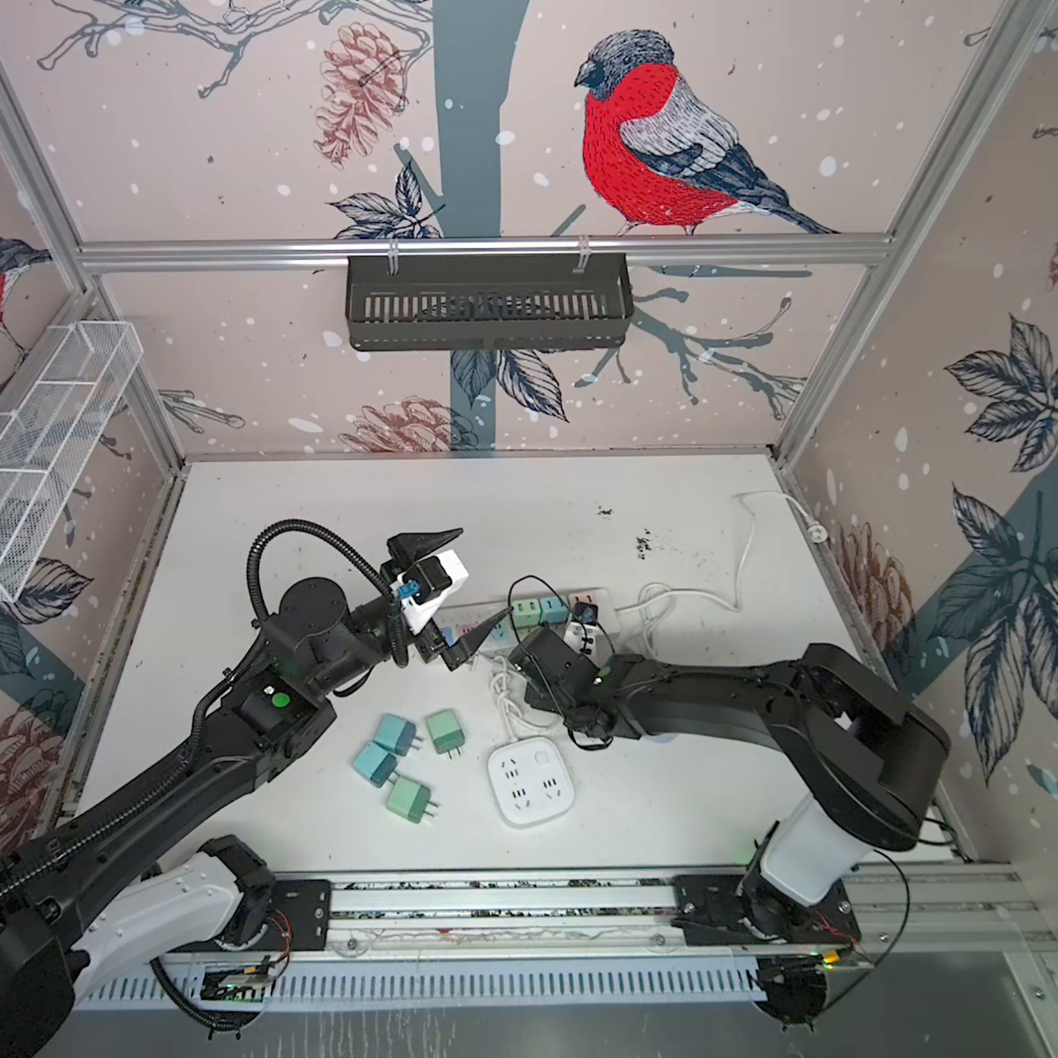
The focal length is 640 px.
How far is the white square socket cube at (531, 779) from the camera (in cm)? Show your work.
Opposite edges: (491, 790), (571, 768)
True size ~ 10.7 cm
Size in pixels = sqrt((571 - 491)**2 + (790 - 768)**2) = 83 px
Distance from the camera = focal length * true size / size in pixels = 640 * 10.7 / 83 = 82.5 cm
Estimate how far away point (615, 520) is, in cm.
113.8
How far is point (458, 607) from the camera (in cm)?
98.4
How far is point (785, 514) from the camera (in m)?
1.148
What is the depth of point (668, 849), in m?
0.806
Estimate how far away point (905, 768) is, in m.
0.471
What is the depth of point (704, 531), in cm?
111.2
